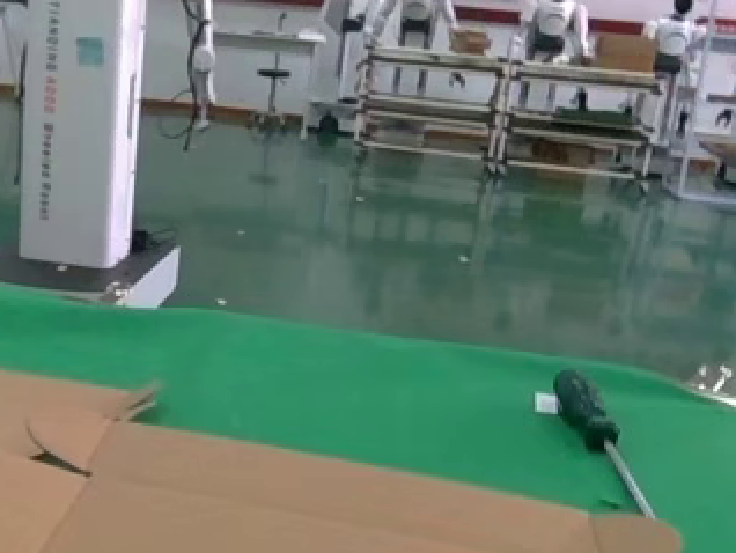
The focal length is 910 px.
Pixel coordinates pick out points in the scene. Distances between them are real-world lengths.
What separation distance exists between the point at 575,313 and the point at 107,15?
7.153 ft

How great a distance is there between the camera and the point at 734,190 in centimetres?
618.5

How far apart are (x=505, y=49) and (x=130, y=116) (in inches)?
187.92

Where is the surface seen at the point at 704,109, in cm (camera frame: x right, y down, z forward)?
(215.6, -108.3, 625.8)

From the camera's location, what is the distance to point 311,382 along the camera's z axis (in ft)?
2.281

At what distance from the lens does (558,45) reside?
6326mm

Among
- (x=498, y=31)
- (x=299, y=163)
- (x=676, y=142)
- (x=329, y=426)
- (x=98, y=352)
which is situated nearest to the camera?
(x=329, y=426)

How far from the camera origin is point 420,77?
21.408 ft

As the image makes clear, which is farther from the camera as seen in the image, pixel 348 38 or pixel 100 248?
pixel 348 38

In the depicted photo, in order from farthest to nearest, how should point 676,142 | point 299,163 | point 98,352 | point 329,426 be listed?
point 676,142 → point 299,163 → point 98,352 → point 329,426

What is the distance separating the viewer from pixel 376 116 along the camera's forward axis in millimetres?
6621

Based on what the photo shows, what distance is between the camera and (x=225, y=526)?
1.286 feet

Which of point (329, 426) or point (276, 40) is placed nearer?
point (329, 426)

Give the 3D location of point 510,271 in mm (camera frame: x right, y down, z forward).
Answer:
(613, -21, 4151)

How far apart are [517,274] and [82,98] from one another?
7.493 ft

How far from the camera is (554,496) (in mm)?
585

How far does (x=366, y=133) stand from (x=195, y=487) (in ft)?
20.780

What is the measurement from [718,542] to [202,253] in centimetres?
337.2

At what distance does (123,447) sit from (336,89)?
6.580 meters

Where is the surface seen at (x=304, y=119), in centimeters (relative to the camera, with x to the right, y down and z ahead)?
(-49.8, -120.1, 694.4)

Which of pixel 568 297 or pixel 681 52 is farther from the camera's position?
pixel 681 52

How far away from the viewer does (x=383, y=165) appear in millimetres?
6017

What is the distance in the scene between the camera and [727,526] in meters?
0.576
